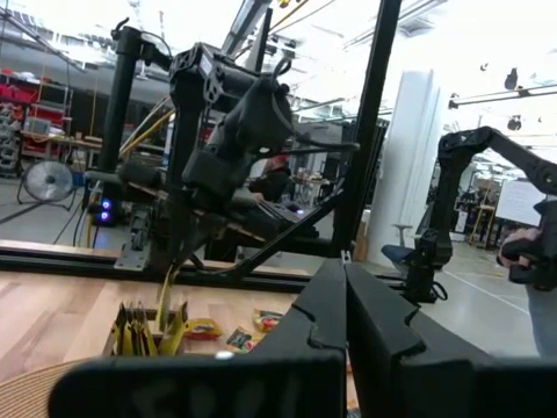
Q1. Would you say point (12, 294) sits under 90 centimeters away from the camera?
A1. Yep

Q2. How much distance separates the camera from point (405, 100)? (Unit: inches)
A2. 133.1 inches

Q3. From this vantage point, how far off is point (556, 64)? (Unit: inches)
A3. 149.9 inches

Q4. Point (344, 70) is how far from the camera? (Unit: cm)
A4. 447.7 centimeters

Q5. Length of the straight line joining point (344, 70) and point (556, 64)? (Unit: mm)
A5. 2332 millimeters

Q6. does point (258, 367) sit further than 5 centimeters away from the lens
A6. Nope

